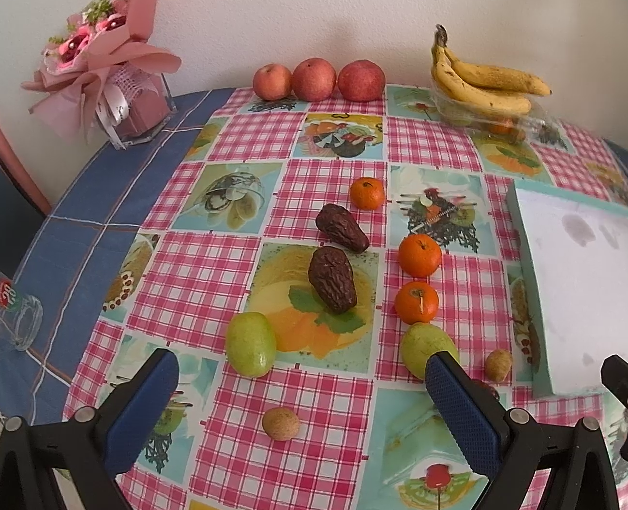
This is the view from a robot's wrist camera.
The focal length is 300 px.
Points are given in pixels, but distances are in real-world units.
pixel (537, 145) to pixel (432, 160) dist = 23 cm
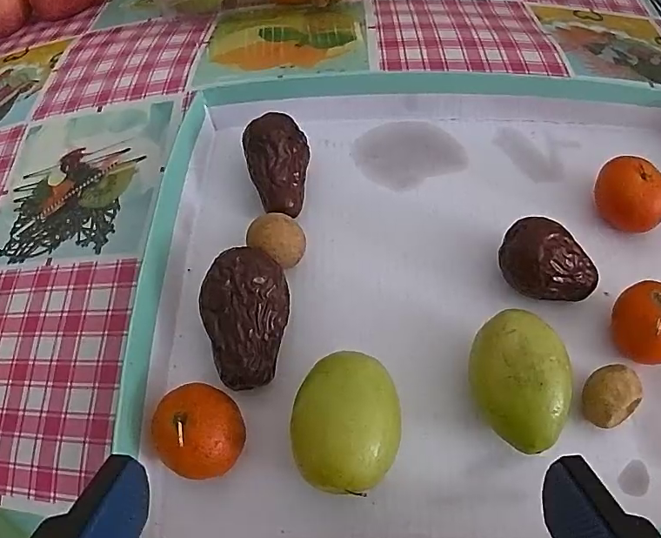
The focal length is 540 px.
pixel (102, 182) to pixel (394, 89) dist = 18 cm
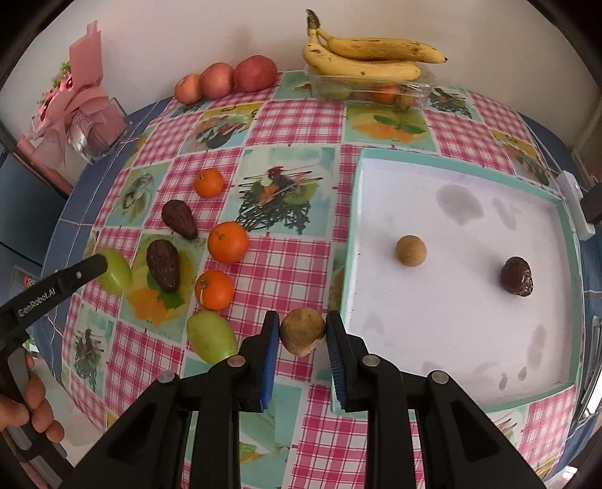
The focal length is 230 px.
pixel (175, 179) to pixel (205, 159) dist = 5 cm
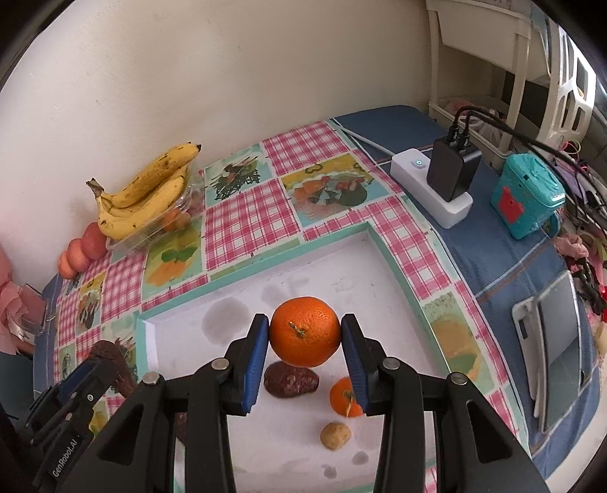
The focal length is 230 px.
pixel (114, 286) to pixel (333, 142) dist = 45 cm
